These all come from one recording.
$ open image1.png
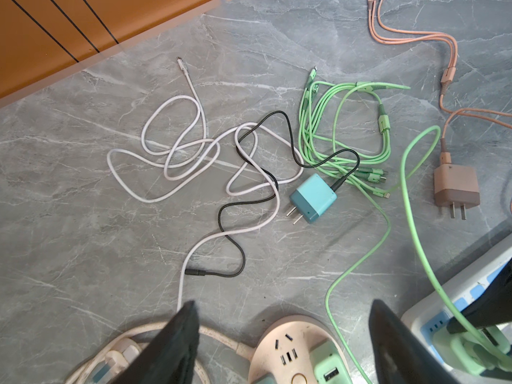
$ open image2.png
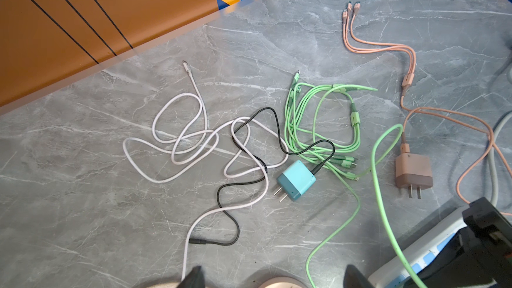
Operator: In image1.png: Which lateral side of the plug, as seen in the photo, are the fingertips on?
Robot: Left
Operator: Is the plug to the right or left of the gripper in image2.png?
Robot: Right
